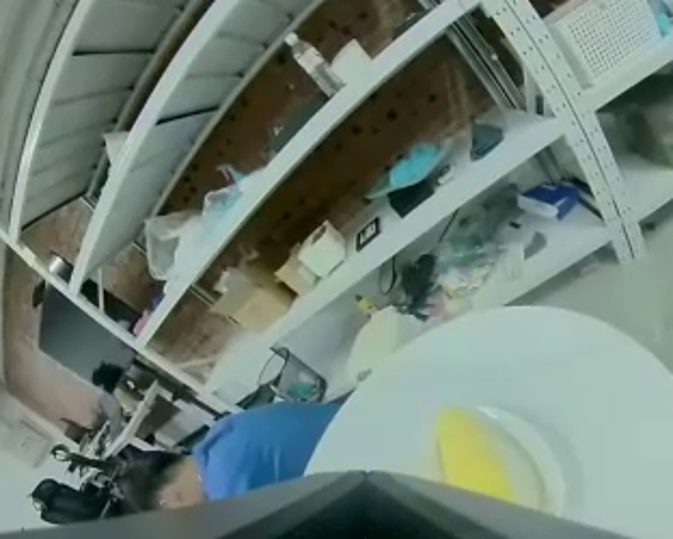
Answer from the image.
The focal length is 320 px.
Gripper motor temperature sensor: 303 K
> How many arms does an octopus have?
An octopus has eight arms.
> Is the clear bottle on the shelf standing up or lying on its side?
The bottle is standing upright on the shelf.
> which one closer to camera, the spot at column 646, row 438 or the spot at column 473, row 455?
The spot at column 646, row 438.
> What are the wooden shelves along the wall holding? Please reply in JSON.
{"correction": "The shelves have white metal frames rather than wooden ones", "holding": ["boxes", "plastic bags", "a bottle", "assorted clutter"]}
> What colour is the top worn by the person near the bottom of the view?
The person's top is blue.
> The plate at column 538, row 468 is less than 0.17 m from camera, true? True or false?
False.
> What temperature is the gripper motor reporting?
It reports 303 K.
